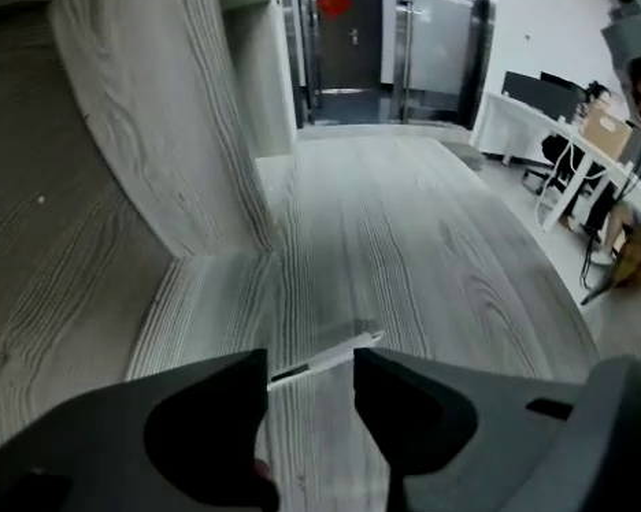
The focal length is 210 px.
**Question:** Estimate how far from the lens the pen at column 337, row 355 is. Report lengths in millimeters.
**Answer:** 127

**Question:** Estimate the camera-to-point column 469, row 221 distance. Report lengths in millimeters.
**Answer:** 211

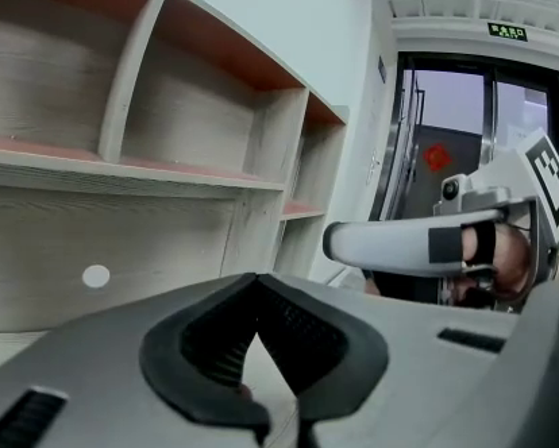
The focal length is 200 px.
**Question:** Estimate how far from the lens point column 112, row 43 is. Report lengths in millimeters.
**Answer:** 157

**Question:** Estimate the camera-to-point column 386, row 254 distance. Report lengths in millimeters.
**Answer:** 122

